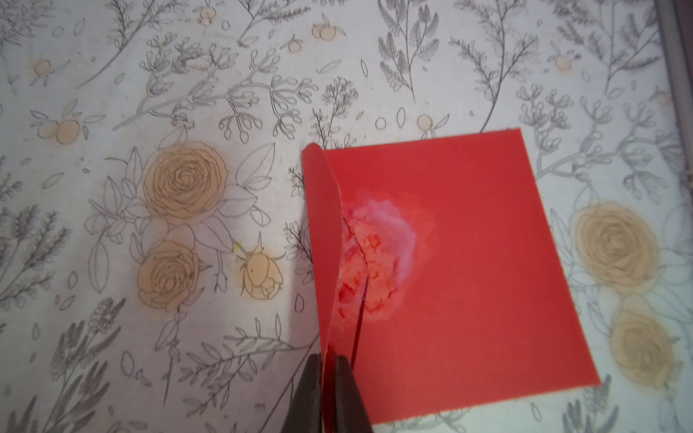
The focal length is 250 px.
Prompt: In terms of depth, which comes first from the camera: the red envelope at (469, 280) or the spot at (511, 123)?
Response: the red envelope at (469, 280)

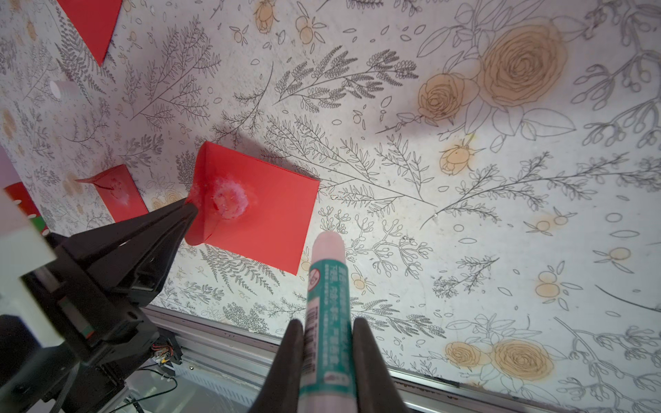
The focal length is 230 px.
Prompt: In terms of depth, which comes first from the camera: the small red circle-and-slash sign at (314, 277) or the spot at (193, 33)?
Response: the small red circle-and-slash sign at (314, 277)

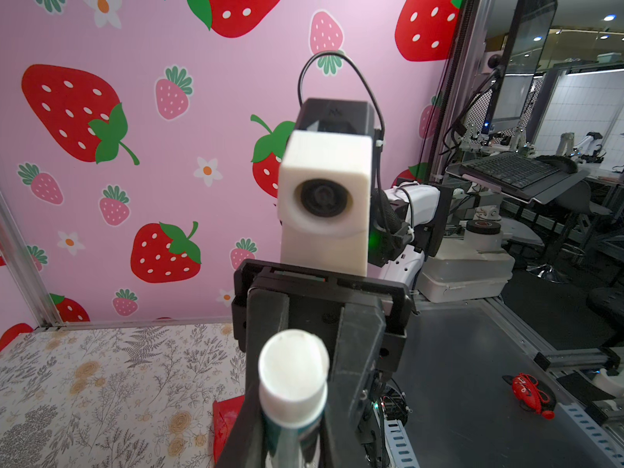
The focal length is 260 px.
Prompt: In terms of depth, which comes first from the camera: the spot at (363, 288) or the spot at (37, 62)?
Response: the spot at (363, 288)

